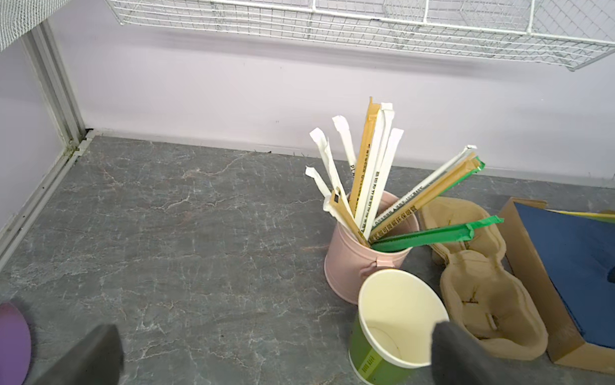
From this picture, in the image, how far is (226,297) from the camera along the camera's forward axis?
17.92 inches

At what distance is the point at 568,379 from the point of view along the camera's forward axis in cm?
46.7

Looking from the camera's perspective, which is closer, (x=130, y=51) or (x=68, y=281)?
(x=68, y=281)

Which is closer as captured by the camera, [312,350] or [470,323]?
[312,350]

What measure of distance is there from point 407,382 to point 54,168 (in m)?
0.646

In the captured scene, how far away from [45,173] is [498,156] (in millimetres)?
864

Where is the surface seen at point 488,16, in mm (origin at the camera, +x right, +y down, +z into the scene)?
(264, -246, 512)

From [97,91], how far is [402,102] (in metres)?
0.565

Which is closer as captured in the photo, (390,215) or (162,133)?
(390,215)

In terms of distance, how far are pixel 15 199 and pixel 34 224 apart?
0.292 feet

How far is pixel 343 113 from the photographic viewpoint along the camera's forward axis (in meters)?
0.634

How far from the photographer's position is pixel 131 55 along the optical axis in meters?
0.536

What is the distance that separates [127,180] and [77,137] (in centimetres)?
18.6

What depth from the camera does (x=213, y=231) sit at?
513 mm

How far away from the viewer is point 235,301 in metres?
0.453

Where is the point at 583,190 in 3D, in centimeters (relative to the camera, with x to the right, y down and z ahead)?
(50.9, -1.0, 70.1)

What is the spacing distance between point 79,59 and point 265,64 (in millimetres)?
332

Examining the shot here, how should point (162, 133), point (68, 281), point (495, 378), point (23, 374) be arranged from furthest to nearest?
point (162, 133) > point (68, 281) > point (23, 374) > point (495, 378)

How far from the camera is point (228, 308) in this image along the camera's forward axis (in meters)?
0.447

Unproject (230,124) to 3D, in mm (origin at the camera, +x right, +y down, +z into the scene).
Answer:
(-152, -126, 638)

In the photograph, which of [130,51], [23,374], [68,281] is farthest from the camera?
[130,51]

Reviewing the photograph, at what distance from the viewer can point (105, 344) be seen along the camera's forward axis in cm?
8.6

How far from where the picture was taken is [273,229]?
53.4cm
